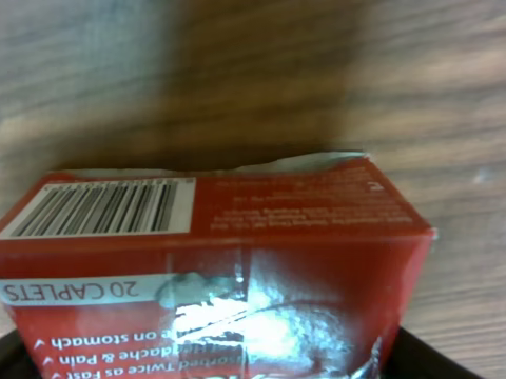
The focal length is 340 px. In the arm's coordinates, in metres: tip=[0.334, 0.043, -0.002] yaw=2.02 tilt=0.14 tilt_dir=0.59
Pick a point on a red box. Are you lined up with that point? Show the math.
Red box: pixel (232, 277)
Where the gripper would land: (205, 293)
Gap right in the image ≈ 0.003 m
Gap up in the image ≈ 0.037 m
Image right, in the arm's axes = (cos(yaw), sin(yaw)) = (cos(2.02), sin(2.02)) = (-0.434, 0.901)
Image up, in the arm's axes = (-sin(yaw), cos(yaw)) = (-0.901, -0.434)
Move = gap right × image right + gap up × image up = 0.003 × (-0.434, 0.901) + 0.037 × (-0.901, -0.434) = (-0.035, -0.013) m
Target = tip + move = (0.334, 0.043) + (-0.035, -0.013) = (0.299, 0.030) m
Distance to move = √((-0.035)² + (-0.013)²) = 0.037 m
Lined up (within 0.02 m)? 0.037 ≥ 0.02, so no
